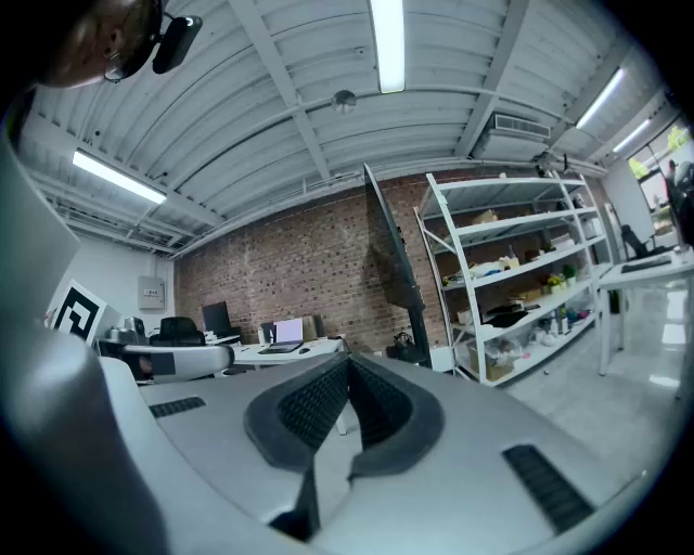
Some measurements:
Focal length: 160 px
[INFO] further back: the spot at column 294, row 218 or the spot at column 440, row 280: spot at column 294, row 218
[INFO] closer to camera (the spot at column 251, row 359 vs the spot at column 285, row 254): spot at column 251, row 359
[INFO] depth of the spot at column 220, row 320 (feet): 5.6
[INFO] depth of the spot at column 309, row 199 (feet): 6.8
[INFO] depth of the spot at column 363, row 279 (feet): 6.1
